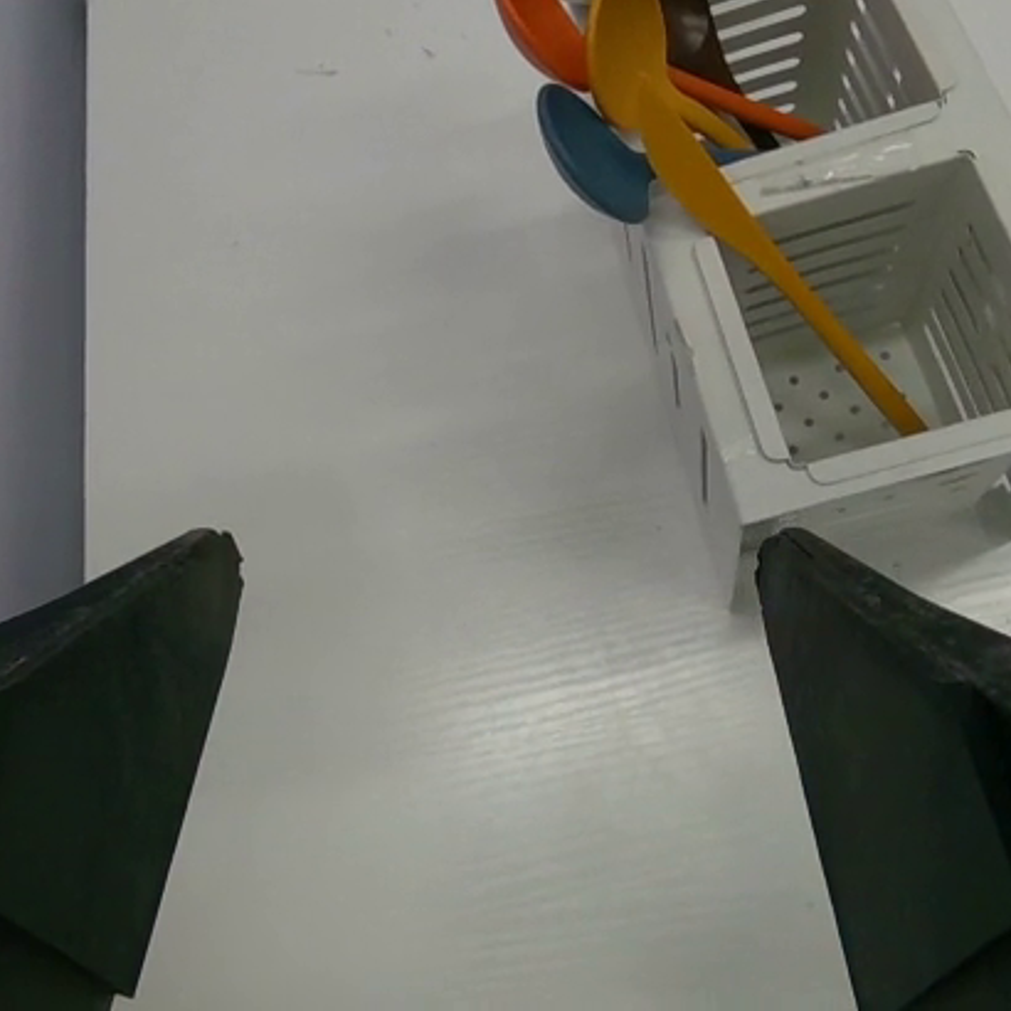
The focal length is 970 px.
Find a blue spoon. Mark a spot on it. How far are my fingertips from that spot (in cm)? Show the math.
Where the fingertips would meet: at (491, 538), depth ≈ 14.9 cm
Blue spoon: at (602, 171), depth ≈ 24.2 cm
Forward = object depth − fingertip depth = 24.2 − 14.9 = 9.3 cm
Right of the fingertips ≈ 2.4 cm
Down from the fingertips ≈ -8.2 cm
Distance = √(forward² + right² + down²) = √(9.3² + 2.4² + (-8.2)²) = 12.6 cm
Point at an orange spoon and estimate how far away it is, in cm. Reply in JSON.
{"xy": [536, 18], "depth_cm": 24.8}
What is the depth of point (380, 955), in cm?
33.7
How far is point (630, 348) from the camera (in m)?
0.40
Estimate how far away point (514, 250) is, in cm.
42.8
